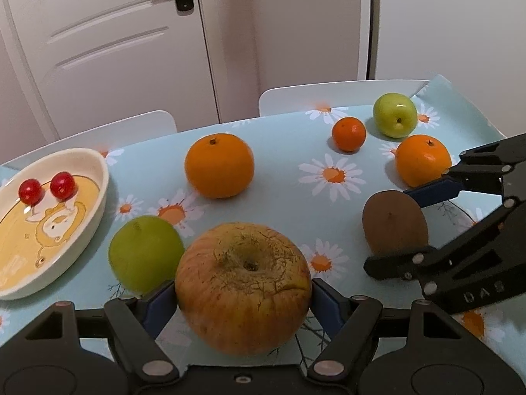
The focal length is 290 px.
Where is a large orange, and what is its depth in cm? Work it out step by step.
Location: (219, 165)
Edges: (186, 174), (253, 158)
Size in pixels = sqrt((253 - 186)^2 + (174 - 158)^2) = 69 px
Actual size ≈ 5.8 cm
Depth = focal length * actual size / size in pixels = 290 * 5.8 / 69 = 24.4 cm
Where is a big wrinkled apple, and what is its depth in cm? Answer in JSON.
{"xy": [243, 288], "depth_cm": 11.9}
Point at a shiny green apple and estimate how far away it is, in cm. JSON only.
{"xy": [395, 115], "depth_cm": 27.4}
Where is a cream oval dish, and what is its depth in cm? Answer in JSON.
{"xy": [100, 198], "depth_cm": 22.2}
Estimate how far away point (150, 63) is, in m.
1.013
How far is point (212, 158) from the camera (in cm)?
22.9
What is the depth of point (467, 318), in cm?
15.1
